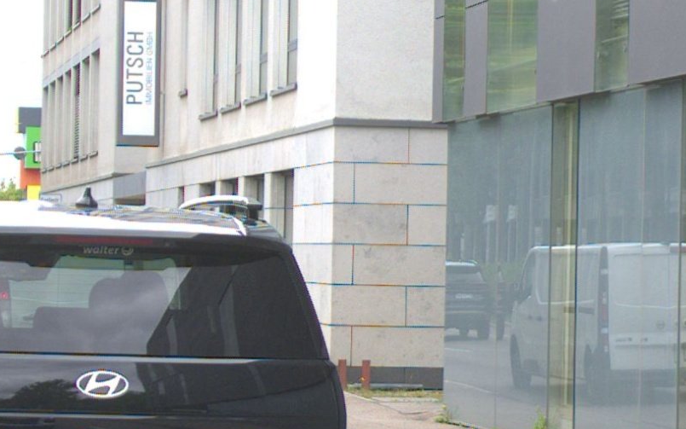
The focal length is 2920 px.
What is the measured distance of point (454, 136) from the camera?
1428 inches

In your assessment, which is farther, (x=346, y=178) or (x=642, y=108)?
(x=346, y=178)

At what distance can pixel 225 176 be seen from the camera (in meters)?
49.2

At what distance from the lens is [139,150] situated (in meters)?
64.4

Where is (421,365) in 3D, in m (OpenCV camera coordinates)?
(0.98, 1.85, 36.23)

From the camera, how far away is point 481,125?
29510 millimetres

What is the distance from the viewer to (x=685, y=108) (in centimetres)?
2228

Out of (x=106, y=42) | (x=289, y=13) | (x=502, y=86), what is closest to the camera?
(x=502, y=86)

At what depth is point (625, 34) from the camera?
23.7 meters

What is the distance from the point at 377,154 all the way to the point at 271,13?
837 cm

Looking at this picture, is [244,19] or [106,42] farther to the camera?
[106,42]

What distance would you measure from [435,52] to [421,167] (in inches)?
56.2

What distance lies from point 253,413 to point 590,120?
55.6ft

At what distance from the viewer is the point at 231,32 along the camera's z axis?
162ft

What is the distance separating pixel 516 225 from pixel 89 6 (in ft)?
169

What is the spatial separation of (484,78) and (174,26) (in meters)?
25.7

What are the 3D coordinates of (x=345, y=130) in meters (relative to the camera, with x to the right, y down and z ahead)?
(0.03, -1.06, 37.17)

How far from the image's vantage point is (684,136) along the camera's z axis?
22235mm

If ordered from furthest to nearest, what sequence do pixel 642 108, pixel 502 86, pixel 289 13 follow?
pixel 289 13, pixel 502 86, pixel 642 108

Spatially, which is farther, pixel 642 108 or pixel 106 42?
pixel 106 42

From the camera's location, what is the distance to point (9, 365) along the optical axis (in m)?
8.82

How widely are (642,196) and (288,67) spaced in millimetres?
20967

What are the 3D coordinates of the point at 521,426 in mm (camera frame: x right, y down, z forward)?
(1687, 1988, 27487)
